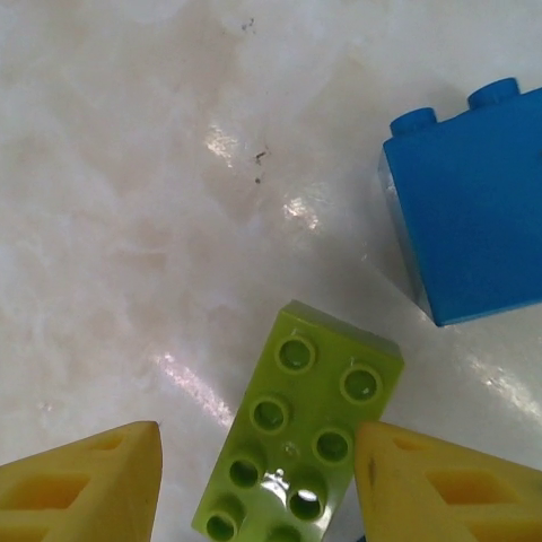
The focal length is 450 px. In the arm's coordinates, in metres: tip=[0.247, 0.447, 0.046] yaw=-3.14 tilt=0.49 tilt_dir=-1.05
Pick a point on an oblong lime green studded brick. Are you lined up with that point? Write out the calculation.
Oblong lime green studded brick: pixel (295, 440)
Going straight down, the gripper lands at: (271, 422)
Error right in the picture ≈ 0.006 m
Error up in the picture ≈ -0.005 m
Picture right, in the arm's axes = (cos(yaw), sin(yaw)) = (cos(-3.14), sin(-3.14)) = (-1.000, -0.002)
Picture up, in the arm's axes = (-sin(yaw), cos(yaw)) = (0.002, -1.000)
Move = error right × picture right + error up × picture up = 0.006 × (-1.000, -0.002) + (-0.005) × (0.002, -1.000) = (-0.006, 0.005) m
Target = tip + move = (0.247, 0.447) + (-0.006, 0.005) = (0.241, 0.452) m
Distance to move = √((-0.006)² + 0.005²) = 0.008 m
Lined up (within 0.02 m)? 0.008 < 0.02, so yes
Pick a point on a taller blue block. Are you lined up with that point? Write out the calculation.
Taller blue block: pixel (492, 203)
Going straight down, the gripper lands at: (271, 422)
Error right in the picture ≈ 0.045 m
Error up in the picture ≈ 0.049 m
Picture right, in the arm's axes = (cos(yaw), sin(yaw)) = (cos(-3.14), sin(-3.14)) = (-1.000, -0.002)
Picture up, in the arm's axes = (-sin(yaw), cos(yaw)) = (0.002, -1.000)
Move = error right × picture right + error up × picture up = 0.045 × (-1.000, -0.002) + 0.049 × (0.002, -1.000) = (-0.045, -0.049) m
Target = tip + move = (0.247, 0.447) + (-0.045, -0.049) = (0.202, 0.398) m
Distance to move = √((-0.045)² + (-0.049)²) = 0.067 m
Lined up (within 0.02 m)? 0.067 ≥ 0.02, so no
